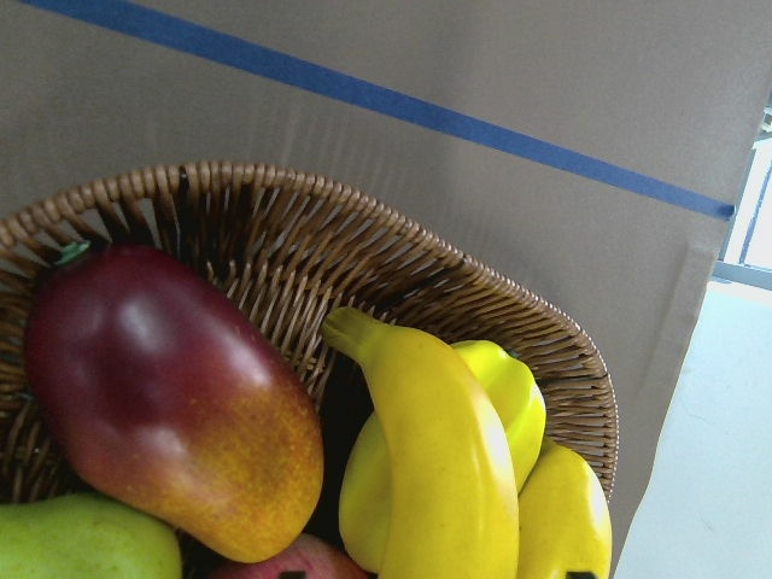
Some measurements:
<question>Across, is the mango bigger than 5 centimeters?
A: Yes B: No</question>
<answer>A: Yes</answer>
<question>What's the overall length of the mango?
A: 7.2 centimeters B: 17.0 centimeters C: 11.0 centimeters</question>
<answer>C: 11.0 centimeters</answer>
